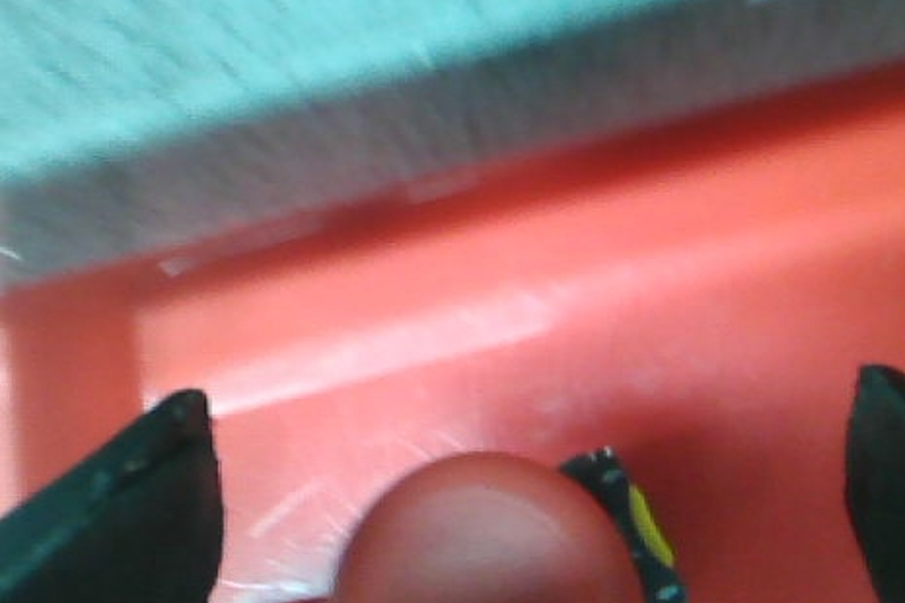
1. Forward distance along the approach axis, fingertips to the red tray near <785, 290>?
Options: 0.040 meters | 0.060 meters | 0.026 meters
0.060 meters
2. Figure out the three-component gripper-frame offset to the red-capped button near <471, 563>.
left: 0.008 meters, down: 0.003 meters, back: 0.016 meters
3. The red tray near <785, 290>, left of the hand or right of it?
Options: right | left
right
